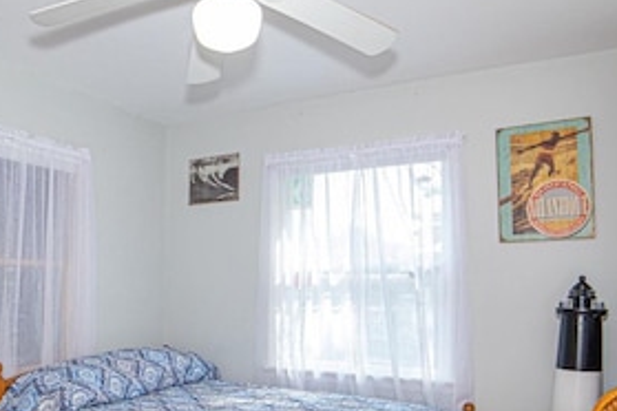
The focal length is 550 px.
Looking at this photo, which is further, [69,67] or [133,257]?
[133,257]

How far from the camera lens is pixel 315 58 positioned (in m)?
3.17

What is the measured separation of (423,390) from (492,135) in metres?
1.49

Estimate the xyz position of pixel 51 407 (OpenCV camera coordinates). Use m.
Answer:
(-1.27, 1.00, 2.44)

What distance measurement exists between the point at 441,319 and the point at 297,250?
977 mm

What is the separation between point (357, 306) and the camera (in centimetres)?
343

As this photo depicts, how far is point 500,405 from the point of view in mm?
3179

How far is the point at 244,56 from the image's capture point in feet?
10.2

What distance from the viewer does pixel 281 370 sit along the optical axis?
3537mm

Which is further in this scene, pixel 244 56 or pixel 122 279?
pixel 122 279

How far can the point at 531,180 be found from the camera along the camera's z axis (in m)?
3.33

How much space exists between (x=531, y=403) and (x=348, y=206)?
1.52m

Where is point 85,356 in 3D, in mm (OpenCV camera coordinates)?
(-1364, 916, 3078)

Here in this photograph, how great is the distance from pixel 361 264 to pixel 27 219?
78.6 inches

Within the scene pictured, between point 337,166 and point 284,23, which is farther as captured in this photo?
point 337,166

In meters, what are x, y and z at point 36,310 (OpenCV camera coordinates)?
(-1.59, 0.60, 2.94)

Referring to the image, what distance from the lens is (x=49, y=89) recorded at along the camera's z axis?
130 inches

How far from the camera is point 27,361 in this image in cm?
283

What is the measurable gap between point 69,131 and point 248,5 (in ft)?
7.29

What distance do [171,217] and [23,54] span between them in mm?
1591

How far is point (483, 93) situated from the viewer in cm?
348
